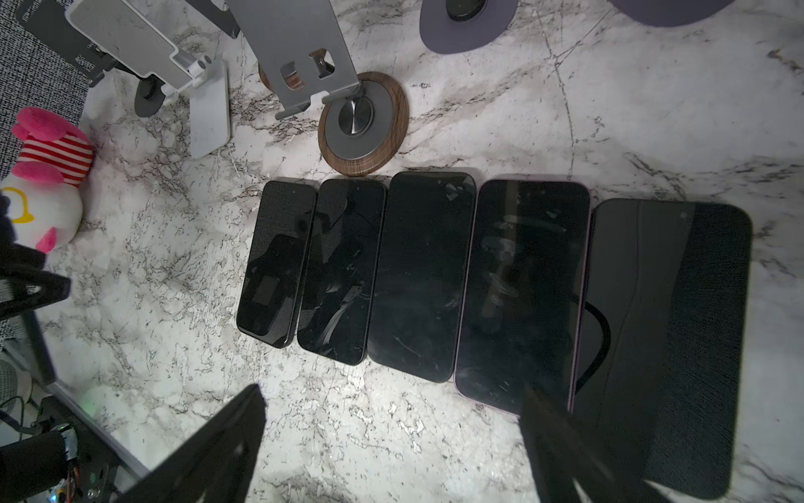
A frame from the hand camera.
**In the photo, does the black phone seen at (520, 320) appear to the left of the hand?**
no

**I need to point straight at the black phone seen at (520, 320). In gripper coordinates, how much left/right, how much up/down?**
right by 0.088 m, down by 0.040 m

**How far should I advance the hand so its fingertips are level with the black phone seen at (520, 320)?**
0.081 m

